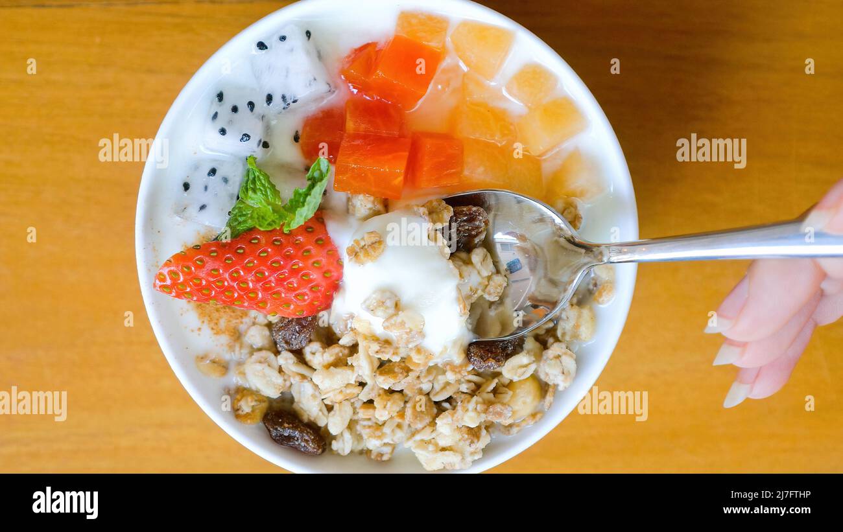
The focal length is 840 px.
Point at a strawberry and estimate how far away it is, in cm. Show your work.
Position in the image: (260, 270)
Endpoints: (155, 277), (340, 265)
Size in the image = sqrt((340 - 155)^2 + (277 - 265)^2) = 185 px
Actual size: about 5.0 cm
Depth = focal length * actual size / size in the image = 840 * 5.0 / 185 = 22.7 cm
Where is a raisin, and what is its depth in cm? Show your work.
Position in the image: (294, 433)
Endpoints: (264, 416), (325, 449)
Size in the image = sqrt((325 - 264)^2 + (449 - 416)^2) = 69 px
Actual size: about 1.9 cm
Depth = focal length * actual size / size in the image = 840 * 1.9 / 69 = 23.1 cm
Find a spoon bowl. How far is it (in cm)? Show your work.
Position in the image: (530, 258)
Endpoints: (508, 191), (548, 319)
Size in the image = sqrt((548 - 508)^2 + (319 - 191)^2) = 134 px
Actual size: about 3.7 cm
Depth = focal length * actual size / size in the image = 840 * 3.7 / 134 = 23.2 cm
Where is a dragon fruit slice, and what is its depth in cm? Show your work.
Position in the image: (289, 69)
Endpoints: (277, 33), (300, 104)
Size in the image = sqrt((300 - 277)^2 + (104 - 33)^2) = 75 px
Actual size: about 2.1 cm
Depth = focal length * actual size / size in the image = 840 * 2.1 / 75 = 23.5 cm
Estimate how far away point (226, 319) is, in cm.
24.3
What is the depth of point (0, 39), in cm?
26.7
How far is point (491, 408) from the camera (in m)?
0.234
